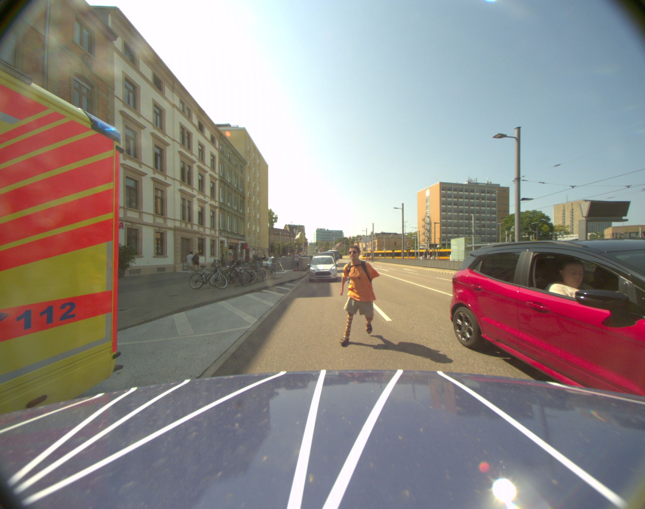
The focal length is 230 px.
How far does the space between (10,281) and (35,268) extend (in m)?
0.14

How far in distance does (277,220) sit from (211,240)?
4448 cm

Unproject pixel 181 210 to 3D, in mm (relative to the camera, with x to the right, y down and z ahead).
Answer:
(-13032, -4219, 20688)

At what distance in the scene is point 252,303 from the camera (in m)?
7.95

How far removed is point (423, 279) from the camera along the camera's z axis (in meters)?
14.4

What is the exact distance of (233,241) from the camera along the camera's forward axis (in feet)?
106

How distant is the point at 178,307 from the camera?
6.63 meters

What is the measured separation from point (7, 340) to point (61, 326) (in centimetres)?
29

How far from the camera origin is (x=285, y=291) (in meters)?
10.6

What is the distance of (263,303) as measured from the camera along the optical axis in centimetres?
786

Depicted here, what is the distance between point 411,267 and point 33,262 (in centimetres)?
3019

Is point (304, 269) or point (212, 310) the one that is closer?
point (212, 310)

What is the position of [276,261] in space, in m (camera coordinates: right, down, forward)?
(-4.62, 0.44, 21.94)

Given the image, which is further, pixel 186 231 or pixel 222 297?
pixel 186 231

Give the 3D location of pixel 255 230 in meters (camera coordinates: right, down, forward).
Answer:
(-12.99, -5.15, 43.23)

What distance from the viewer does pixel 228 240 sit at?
3100 cm

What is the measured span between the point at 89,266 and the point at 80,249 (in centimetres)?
15

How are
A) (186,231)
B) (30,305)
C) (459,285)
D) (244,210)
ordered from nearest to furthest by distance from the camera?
1. (30,305)
2. (459,285)
3. (186,231)
4. (244,210)

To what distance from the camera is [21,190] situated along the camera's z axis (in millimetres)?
1473

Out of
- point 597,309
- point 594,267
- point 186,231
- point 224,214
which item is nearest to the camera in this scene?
point 594,267

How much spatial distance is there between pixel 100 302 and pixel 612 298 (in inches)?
203

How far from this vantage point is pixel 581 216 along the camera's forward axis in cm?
991

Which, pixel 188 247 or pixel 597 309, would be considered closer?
pixel 597 309
